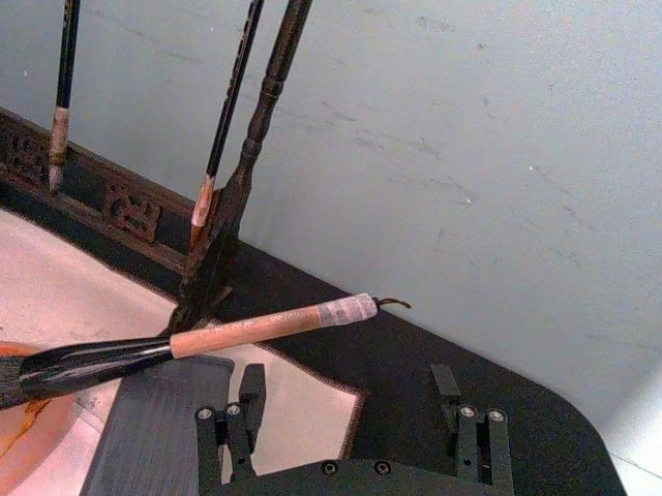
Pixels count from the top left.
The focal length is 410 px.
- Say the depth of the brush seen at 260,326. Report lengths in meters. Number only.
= 0.228
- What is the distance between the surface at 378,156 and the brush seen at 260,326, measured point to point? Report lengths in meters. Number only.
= 0.256
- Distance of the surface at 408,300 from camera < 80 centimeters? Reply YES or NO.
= YES
